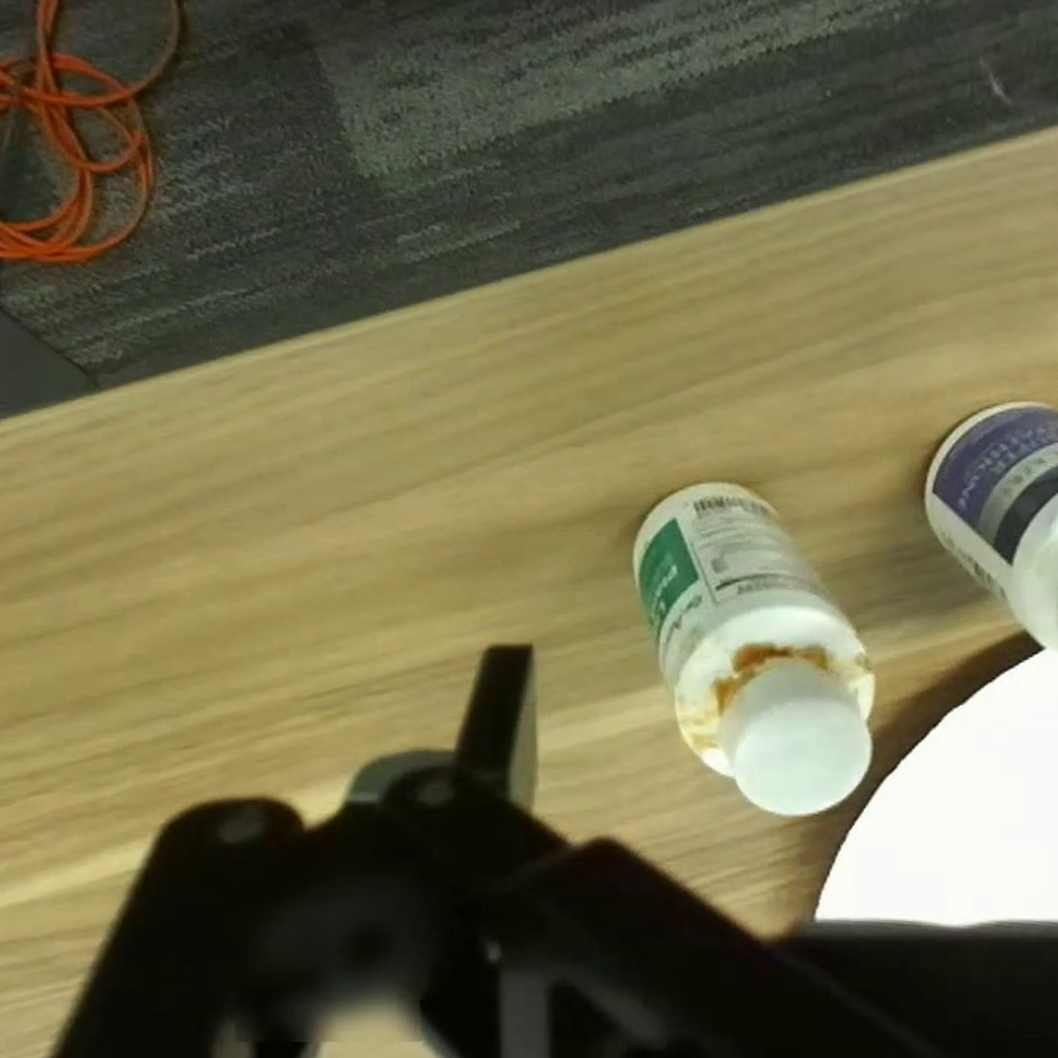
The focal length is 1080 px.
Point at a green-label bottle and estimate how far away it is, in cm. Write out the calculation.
Pixel: (744, 634)
Endpoints: (664, 679), (847, 618)
Span in the image = √((847 - 664)² + (679 - 618)²) = 193 px
Actual span ≈ 3.9 cm
Distance = focal length × actual span / span in the image = 1080 × 3.9 / 193 = 21.8 cm
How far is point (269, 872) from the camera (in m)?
0.099
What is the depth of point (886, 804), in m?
0.298
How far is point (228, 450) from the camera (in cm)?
26.4
